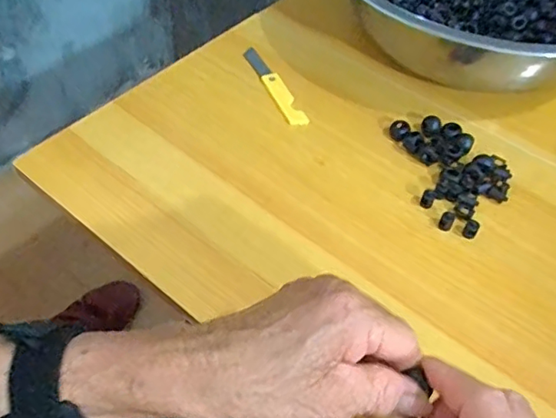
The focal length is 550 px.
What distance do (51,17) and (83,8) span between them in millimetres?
64

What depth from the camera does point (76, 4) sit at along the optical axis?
1.055m

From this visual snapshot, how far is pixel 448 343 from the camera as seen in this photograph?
1.207 feet

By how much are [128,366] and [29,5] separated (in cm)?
95.5

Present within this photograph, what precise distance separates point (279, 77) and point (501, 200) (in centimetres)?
22.7

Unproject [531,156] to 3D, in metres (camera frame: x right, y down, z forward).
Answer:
(0.214, -0.044, 0.465)

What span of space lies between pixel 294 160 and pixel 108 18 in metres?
0.817

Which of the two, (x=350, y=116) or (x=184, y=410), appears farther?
(x=350, y=116)

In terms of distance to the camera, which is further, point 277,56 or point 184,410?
point 277,56

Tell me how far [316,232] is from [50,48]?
87.4 cm

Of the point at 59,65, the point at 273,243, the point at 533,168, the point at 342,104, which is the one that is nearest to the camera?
the point at 273,243

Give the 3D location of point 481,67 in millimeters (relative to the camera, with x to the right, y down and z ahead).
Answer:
(179, -125, 487)

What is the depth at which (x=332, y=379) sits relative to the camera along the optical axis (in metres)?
0.251

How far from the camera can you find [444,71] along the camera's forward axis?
0.499 m

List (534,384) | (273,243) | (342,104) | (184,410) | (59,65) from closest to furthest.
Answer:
(184,410) < (534,384) < (273,243) < (342,104) < (59,65)

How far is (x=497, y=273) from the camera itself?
39.7 centimetres

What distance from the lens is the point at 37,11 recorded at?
1016mm

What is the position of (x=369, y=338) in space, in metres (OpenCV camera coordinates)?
(0.043, 0.061, 0.259)

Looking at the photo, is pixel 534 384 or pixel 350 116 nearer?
pixel 534 384

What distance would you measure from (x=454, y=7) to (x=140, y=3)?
2.472ft

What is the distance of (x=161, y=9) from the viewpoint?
1.161 meters

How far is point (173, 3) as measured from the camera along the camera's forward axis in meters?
1.162

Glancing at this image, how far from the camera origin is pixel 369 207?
432 millimetres
